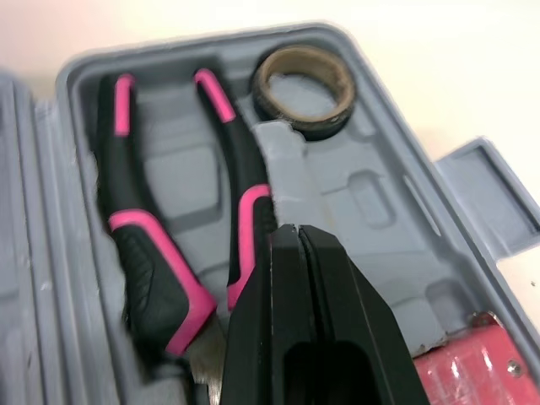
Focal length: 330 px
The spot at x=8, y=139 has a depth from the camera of 10.7 cm.
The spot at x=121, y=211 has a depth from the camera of 9.7 cm.
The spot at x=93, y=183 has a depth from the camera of 10.6 cm.
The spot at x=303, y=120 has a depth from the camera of 12.3 cm.
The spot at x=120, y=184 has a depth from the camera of 10.0 cm.
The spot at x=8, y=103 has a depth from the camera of 10.8 cm.
